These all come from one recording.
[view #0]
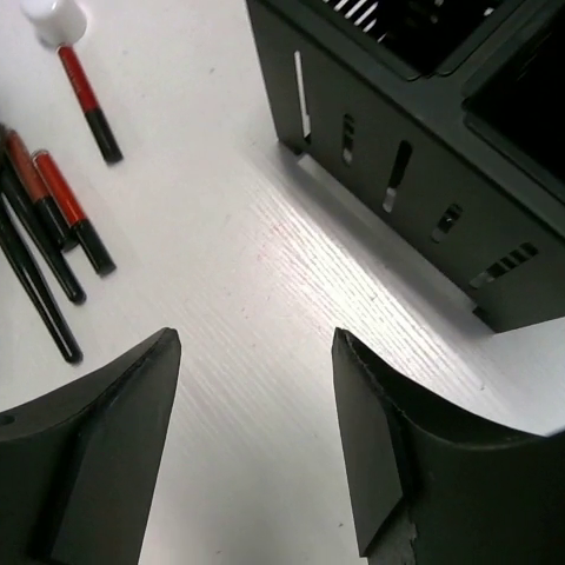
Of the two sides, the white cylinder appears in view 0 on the left.
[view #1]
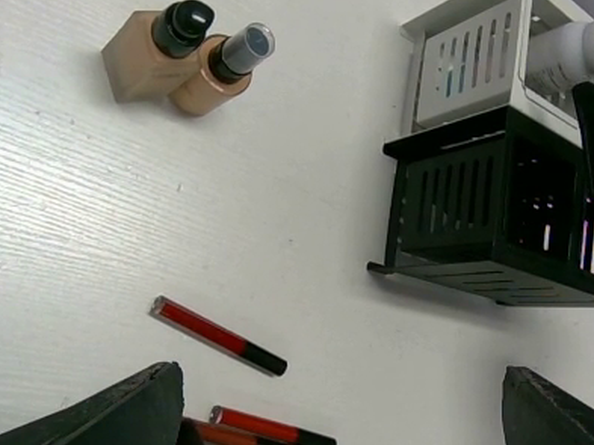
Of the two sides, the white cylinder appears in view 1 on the right.
